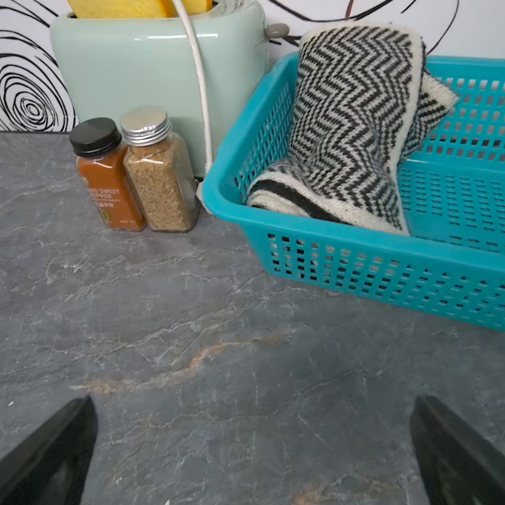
Calculate the gripper-frame translation, excluding approach, that aligns the gripper with the jar lid seen at (x=144, y=122). (in metres) Answer in JSON. Count right and down as positive. Answer: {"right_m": -0.097, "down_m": -0.037}
Distance the end effector must still advance to draw level with the jar lid seen at (x=144, y=122)? (in metres) Answer in JSON. Answer: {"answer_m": 0.225}
